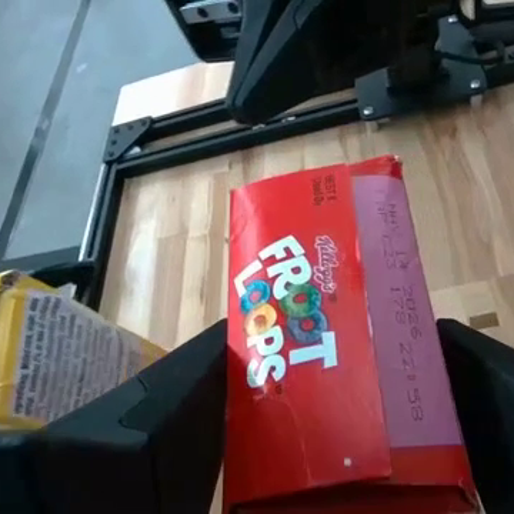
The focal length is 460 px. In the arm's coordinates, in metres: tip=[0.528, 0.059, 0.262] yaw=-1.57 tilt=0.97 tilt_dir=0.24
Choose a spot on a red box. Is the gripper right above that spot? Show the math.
Red box: pixel (334, 343)
Going straight down, the gripper lands at: (344, 341)
Offset right in the image ≈ 0.004 m
Offset up in the image ≈ -0.010 m
Image right, in the arm's axes = (cos(yaw), sin(yaw)) = (cos(-1.57), sin(-1.57)) = (0.001, -1.000)
Image up, in the arm's axes = (-sin(yaw), cos(yaw)) = (1.000, 0.001)
Move = offset right * image right + offset up * image up = 0.004 * (0.001, -1.000) + (-0.010) * (1.000, 0.001) = (-0.010, -0.004) m
New position = tip + move = (0.528, 0.059) + (-0.010, -0.004) = (0.518, 0.055) m
Length of the move = sqrt((-0.010)^2 + (-0.004)^2) = 0.011 m
Lined up (within 0.02 m)? 0.011 < 0.02, so yes
